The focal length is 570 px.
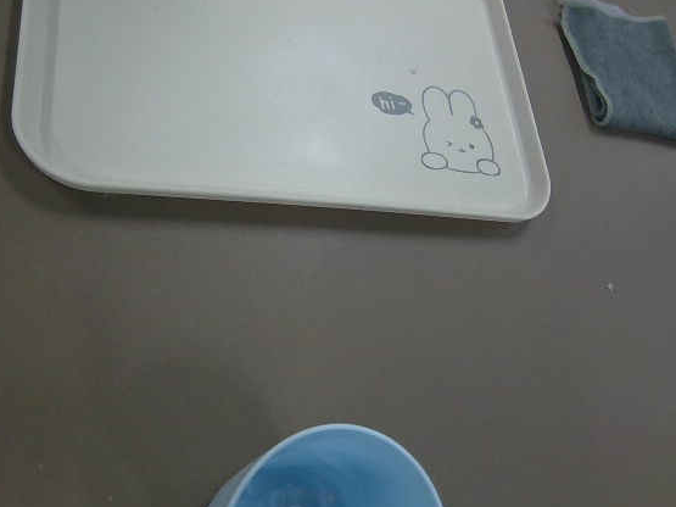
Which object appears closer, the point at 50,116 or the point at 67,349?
the point at 67,349

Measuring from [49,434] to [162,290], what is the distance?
0.242 ft

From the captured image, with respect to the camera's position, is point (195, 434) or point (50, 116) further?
point (50, 116)

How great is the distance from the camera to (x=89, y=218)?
257 millimetres

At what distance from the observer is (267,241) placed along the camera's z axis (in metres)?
0.29

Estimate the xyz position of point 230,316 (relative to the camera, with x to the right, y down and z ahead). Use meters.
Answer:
(-0.050, 0.030, 0.266)

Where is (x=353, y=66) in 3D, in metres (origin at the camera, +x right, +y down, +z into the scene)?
(0.010, -0.116, 0.354)

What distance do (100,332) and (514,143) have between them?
0.940ft

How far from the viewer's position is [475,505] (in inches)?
11.02

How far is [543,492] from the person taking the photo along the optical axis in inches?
11.74

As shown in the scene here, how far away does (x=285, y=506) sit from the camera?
240 mm

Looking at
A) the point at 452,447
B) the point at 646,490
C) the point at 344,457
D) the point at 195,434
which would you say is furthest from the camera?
the point at 646,490

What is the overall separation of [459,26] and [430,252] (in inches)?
7.28

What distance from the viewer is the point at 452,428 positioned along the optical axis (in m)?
0.29

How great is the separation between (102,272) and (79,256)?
1.2cm

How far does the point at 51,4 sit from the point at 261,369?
21.1 cm

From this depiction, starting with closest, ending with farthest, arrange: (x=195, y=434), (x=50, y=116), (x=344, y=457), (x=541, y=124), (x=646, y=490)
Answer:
(x=344, y=457) → (x=195, y=434) → (x=50, y=116) → (x=646, y=490) → (x=541, y=124)

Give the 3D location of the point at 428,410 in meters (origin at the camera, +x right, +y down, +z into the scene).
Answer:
(0.046, 0.080, 0.289)

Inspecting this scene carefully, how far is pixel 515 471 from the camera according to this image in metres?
0.30

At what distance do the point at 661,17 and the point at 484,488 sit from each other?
451 mm

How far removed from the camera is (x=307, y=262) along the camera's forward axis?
0.29m

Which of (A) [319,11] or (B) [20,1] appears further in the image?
(A) [319,11]

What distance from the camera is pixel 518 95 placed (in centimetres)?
40.2
